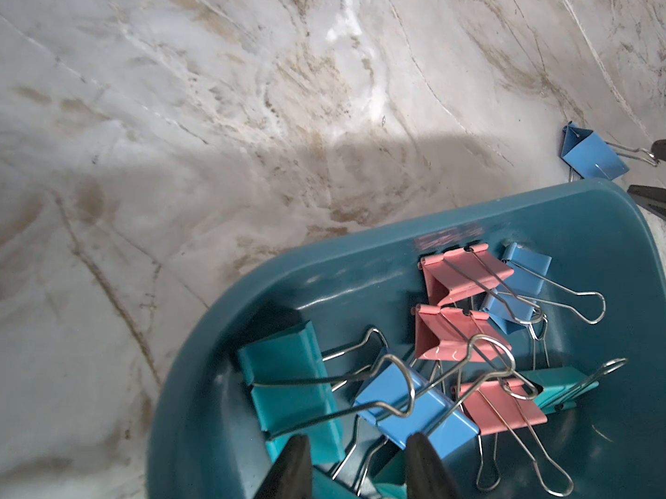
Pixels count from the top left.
**Question:** Estimate the sideways and vertical offset of the box @ [571, 231] from the gripper's line of sight.
**Answer:** About 4.9 in to the right and 0.9 in up.

**Question:** how much further forward from the fingertips to the box @ [571, 231]
**Answer:** Around 4.4 in forward.

